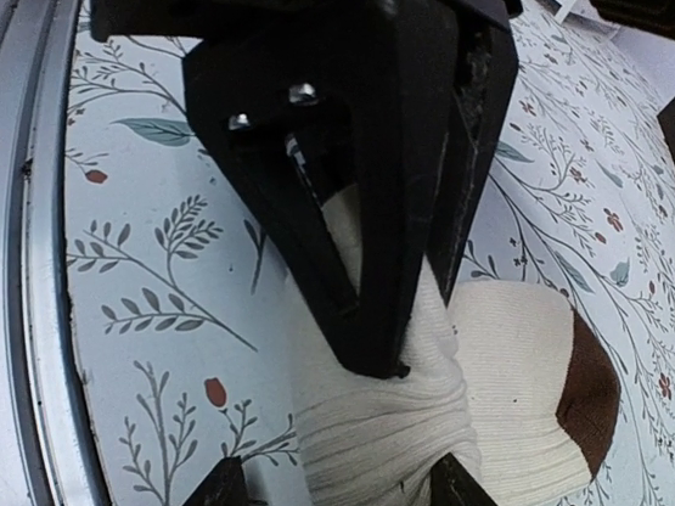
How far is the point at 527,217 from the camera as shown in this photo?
0.186 m

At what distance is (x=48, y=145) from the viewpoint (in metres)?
0.129

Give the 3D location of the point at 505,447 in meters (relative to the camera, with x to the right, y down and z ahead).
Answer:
(0.051, 0.058, 0.109)

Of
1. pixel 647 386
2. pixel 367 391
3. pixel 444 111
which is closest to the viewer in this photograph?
pixel 444 111

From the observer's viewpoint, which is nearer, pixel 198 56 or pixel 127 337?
pixel 198 56

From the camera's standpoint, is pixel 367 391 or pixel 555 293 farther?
pixel 555 293

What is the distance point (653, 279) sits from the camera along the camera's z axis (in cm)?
20.2

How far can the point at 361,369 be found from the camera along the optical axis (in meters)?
0.093

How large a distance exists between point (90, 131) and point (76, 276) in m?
0.063

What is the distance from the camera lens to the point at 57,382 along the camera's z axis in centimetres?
9.4

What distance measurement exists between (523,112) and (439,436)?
0.227 m

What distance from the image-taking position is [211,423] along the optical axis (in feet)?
0.336

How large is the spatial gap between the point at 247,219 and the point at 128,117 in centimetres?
6.9

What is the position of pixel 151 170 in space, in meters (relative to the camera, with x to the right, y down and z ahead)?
(-0.067, -0.030, 0.138)

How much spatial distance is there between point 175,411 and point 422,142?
0.091 m

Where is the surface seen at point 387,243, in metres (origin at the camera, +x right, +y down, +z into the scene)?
(0.009, -0.002, 0.075)

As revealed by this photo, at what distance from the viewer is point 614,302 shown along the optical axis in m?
0.178

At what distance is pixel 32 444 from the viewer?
0.083 m

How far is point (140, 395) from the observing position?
0.328 feet

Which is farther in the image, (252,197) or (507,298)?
(507,298)

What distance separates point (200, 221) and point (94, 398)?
2.60 inches

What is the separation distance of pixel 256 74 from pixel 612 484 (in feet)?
0.620

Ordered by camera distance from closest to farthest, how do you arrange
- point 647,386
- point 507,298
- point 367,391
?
point 367,391 → point 507,298 → point 647,386
